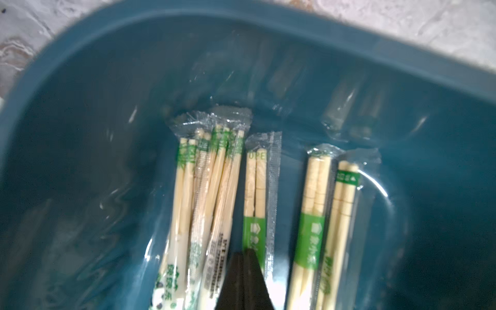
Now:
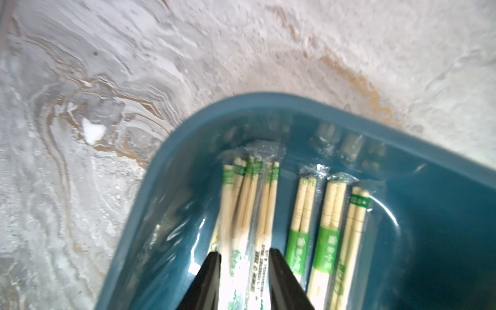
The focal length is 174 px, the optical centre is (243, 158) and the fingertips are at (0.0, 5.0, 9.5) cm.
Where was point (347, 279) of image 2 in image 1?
[335, 274]
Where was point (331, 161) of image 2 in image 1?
[312, 131]
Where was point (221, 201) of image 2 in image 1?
[176, 186]
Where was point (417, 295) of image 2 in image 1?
[413, 282]
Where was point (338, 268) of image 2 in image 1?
[324, 261]
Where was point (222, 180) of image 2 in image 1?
[178, 159]
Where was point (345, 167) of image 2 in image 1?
[328, 138]
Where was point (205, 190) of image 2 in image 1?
[151, 175]
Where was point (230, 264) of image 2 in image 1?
[187, 259]
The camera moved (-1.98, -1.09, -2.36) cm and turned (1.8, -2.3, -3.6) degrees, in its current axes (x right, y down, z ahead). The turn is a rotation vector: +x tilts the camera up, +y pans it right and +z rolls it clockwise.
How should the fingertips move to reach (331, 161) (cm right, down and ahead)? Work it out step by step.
In image 1: (312, 131)
Lens distortion: small
Corrected for the turn = (312, 131) rotated by (-1.8, 2.3, 3.6) degrees = (321, 141)
Disparity in y = 141 - 161 = -20 px
Pixels from centre = 141 - 158 = -17 px
Depth = (focal length · move down - pixels from centre · move ahead) / disparity = (174 · (-1.09) - (-17) · (-2.36)) / (-20) = (-189.66 - 40.12) / (-20) = -229.78 / (-20) = 11.5 cm
Right of the camera = (x - centre x) · depth / focal length = (331 - 243) · 11.5 / 174 = 5.8 cm
Down from the camera = (y - centre y) · depth / focal length = (161 - 158) · 11.5 / 174 = 0.2 cm
Offset = (right, down, depth) - fingertips = (5.8, 0.2, 11.5) - (0.0, 5.0, 9.5) = (5.8, -4.8, 2.0) cm
Would the fingertips close on that exact spot? no
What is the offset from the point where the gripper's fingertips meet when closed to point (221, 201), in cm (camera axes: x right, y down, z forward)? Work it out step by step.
In image 1: (176, 186)
Lens distortion: small
Corrected for the turn = (176, 186) rotated by (-1.8, 2.3, 3.6) degrees = (182, 187)
Disparity in x = 182 - 221 = -39 px
Pixels from centre = 182 - 243 = -61 px
Depth = (focal length · move right - pixels from centre · move ahead) / disparity = (174 · (-1.98) - (-61) · (-2.36)) / (-39) = (-344.52 - 143.96) / (-39) = -488.48 / (-39) = 12.5 cm
Right of the camera ≈ -1.6 cm
Down from the camera ≈ 2.9 cm
Offset = (right, down, depth) - fingertips = (-1.6, 2.9, 12.5) - (0.0, 5.0, 9.5) = (-1.6, -2.1, 3.0) cm
Would the fingertips close on that exact spot? no
